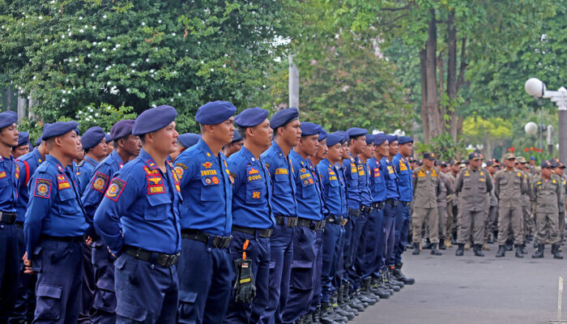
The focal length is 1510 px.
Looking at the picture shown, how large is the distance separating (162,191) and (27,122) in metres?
18.7

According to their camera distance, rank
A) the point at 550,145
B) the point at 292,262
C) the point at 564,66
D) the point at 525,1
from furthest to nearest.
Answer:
the point at 550,145 → the point at 564,66 → the point at 525,1 → the point at 292,262

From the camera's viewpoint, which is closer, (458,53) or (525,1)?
(525,1)

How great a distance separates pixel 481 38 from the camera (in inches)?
1931

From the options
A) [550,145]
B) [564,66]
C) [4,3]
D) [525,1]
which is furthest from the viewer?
[550,145]

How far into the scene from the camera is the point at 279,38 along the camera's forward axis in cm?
3209

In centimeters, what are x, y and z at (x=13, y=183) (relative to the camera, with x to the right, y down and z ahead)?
(-262, 21, 1465)

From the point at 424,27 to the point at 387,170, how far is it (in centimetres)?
2409

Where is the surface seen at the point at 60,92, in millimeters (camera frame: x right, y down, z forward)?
(-3934, -1221, 26649)

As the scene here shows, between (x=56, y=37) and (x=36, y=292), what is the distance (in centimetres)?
1526

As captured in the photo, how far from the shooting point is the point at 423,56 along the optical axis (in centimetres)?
5159

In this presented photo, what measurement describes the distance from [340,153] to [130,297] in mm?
9192

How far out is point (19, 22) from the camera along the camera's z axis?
2706 centimetres

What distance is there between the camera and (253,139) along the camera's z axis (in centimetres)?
1326

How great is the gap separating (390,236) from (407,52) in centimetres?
5526

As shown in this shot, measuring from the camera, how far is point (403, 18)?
1977 inches

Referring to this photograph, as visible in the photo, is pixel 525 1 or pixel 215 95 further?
pixel 525 1

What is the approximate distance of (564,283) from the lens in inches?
1015

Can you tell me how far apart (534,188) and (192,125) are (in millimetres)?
10061

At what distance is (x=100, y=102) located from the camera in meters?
27.6

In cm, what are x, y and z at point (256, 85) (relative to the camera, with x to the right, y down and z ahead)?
(-53, -148, 2932)

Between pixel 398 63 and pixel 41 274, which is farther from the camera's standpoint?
pixel 398 63

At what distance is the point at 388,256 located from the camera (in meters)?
22.9
